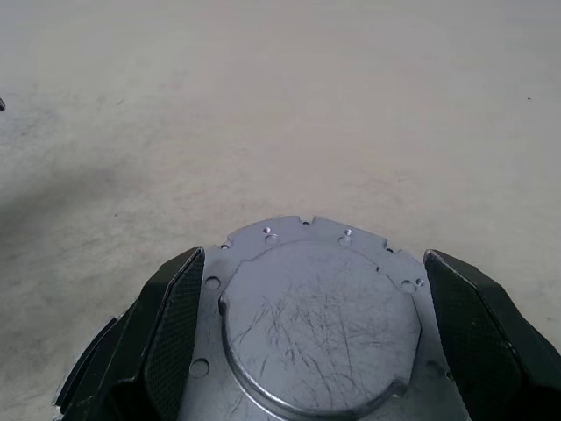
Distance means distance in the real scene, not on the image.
Operator: Measure how far point [141, 210] and point [165, 239] are from each other.
Robot: Approximately 23 millimeters.
Operator: point [134, 101] or point [141, 210] nearer to camera
Robot: Closer: point [141, 210]
Operator: Depth estimate for point [42, 158], please.
Robot: It's 198 millimeters away.
Operator: Let me know the depth of point [165, 239].
Robot: Close to 154 millimeters.
